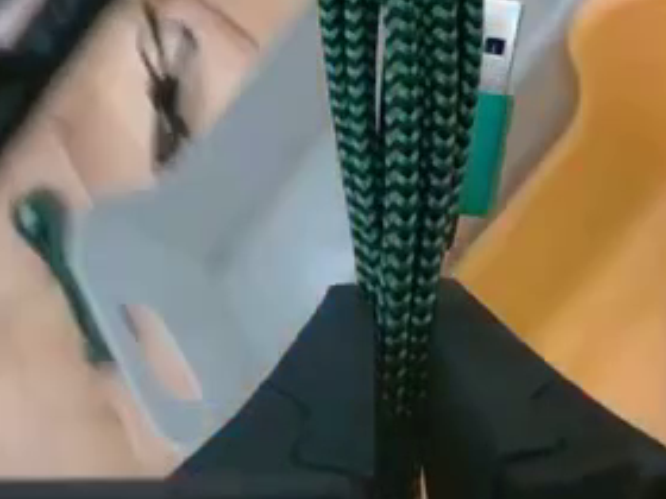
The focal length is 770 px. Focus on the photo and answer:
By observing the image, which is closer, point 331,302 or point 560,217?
point 331,302

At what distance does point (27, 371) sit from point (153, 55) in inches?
8.10

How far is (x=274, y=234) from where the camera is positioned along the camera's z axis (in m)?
0.35

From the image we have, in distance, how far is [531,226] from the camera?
0.24m

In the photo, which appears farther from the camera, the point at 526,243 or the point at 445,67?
the point at 526,243

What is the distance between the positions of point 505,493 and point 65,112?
1.687ft

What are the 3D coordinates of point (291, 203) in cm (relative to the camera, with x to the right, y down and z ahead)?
(-1.9, -2.2, 35.2)

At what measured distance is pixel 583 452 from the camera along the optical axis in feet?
0.21

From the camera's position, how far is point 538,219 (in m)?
0.24

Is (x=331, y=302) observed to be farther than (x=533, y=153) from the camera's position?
No

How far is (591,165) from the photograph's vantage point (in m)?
0.24

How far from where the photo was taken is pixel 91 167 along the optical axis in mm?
475

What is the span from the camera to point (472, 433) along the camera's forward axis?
0.233 ft

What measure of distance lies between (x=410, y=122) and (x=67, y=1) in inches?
20.39

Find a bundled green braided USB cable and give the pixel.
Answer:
[386,39]

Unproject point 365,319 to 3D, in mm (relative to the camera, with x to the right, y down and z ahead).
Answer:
(4, 8, 92)

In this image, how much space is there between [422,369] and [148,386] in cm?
18.5

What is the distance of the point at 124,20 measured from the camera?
20.38 inches
